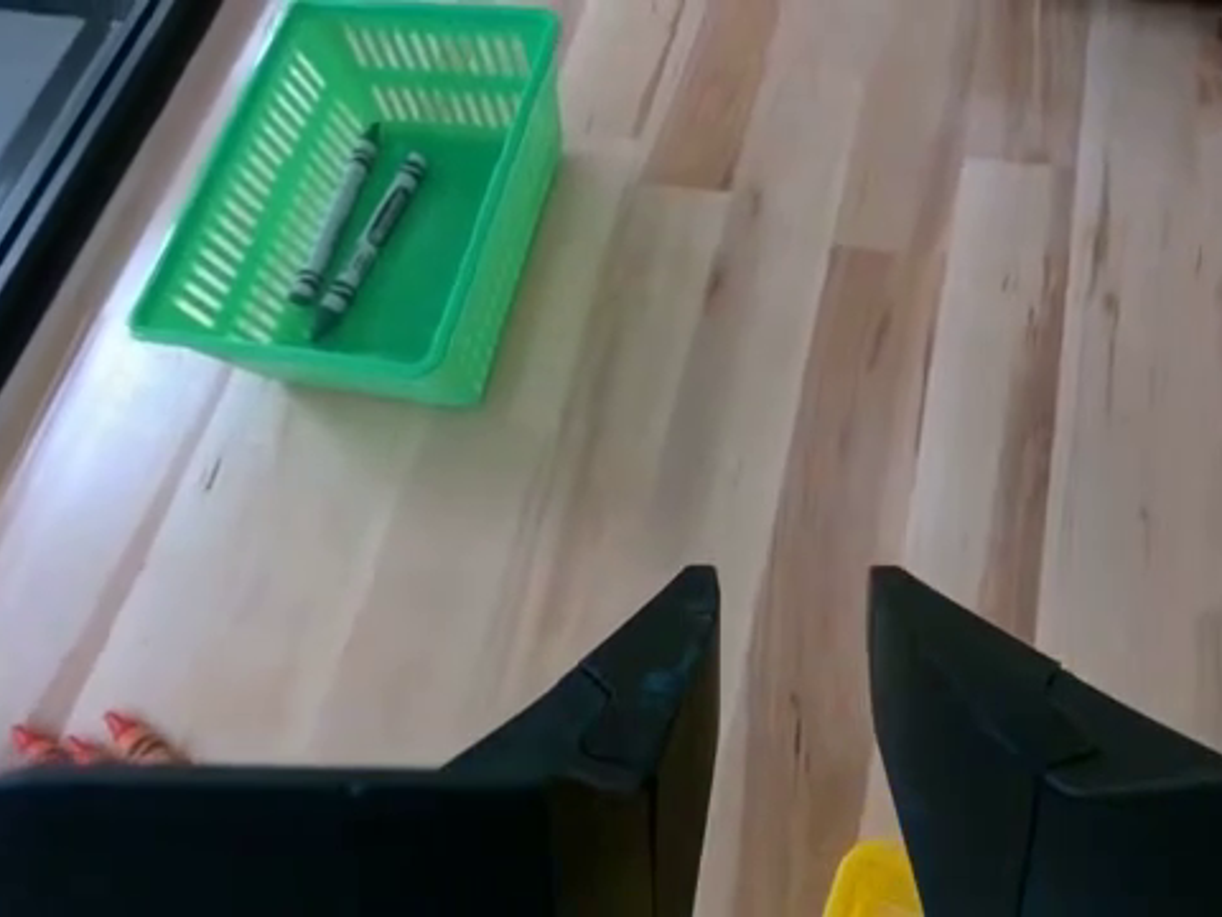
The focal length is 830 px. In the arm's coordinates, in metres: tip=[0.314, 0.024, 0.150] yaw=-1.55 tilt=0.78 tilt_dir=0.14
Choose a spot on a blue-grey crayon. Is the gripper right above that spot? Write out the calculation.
Blue-grey crayon: pixel (309, 278)
Spot straight below the gripper: (820, 739)
Gap right in the picture ≈ -0.191 m
Gap up in the picture ≈ 0.172 m
Picture right, in the arm's axes = (cos(yaw), sin(yaw)) = (cos(-1.55), sin(-1.55)) = (0.021, -1.000)
Picture up, in the arm's axes = (-sin(yaw), cos(yaw)) = (1.000, 0.021)
Move = gap right × picture right + gap up × picture up = -0.191 × (0.021, -1.000) + 0.172 × (1.000, 0.021) = (0.168, 0.195) m
Goal = tip + move = (0.314, 0.024) + (0.168, 0.195) = (0.482, 0.219) m
Distance to move = √(0.168² + 0.195²) = 0.257 m
Lined up (within 0.02 m)? 0.257 ≥ 0.02, so no
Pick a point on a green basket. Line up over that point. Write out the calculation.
Green basket: pixel (441, 72)
Spot straight below the gripper: (820, 739)
Gap right in the picture ≈ -0.136 m
Gap up in the picture ≈ 0.248 m
Picture right, in the arm's axes = (cos(yaw), sin(yaw)) = (cos(-1.55), sin(-1.55)) = (0.021, -1.000)
Picture up, in the arm's axes = (-sin(yaw), cos(yaw)) = (1.000, 0.021)
Move = gap right × picture right + gap up × picture up = -0.136 × (0.021, -1.000) + 0.248 × (1.000, 0.021) = (0.245, 0.141) m
Goal = tip + move = (0.314, 0.024) + (0.245, 0.141) = (0.559, 0.165) m
Distance to move = √(0.245² + 0.141²) = 0.283 m
Already lined up (within 0.02 m)? 0.283 ≥ 0.02, so no
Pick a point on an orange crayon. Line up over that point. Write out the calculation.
Orange crayon: pixel (141, 742)
Spot straight below the gripper: (820, 739)
Gap right in the picture ≈ -0.223 m
Gap up in the picture ≈ 0.000 m
Picture right, in the arm's axes = (cos(yaw), sin(yaw)) = (cos(-1.55), sin(-1.55)) = (0.021, -1.000)
Picture up, in the arm's axes = (-sin(yaw), cos(yaw)) = (1.000, 0.021)
Move = gap right × picture right + gap up × picture up = -0.223 × (0.021, -1.000) + 0.000 × (1.000, 0.021) = (-0.005, 0.223) m
Goal = tip + move = (0.314, 0.024) + (-0.005, 0.223) = (0.309, 0.247) m
Distance to move = √((-0.005)² + 0.223²) = 0.223 m
Already lined up (within 0.02 m)? 0.223 ≥ 0.02, so no
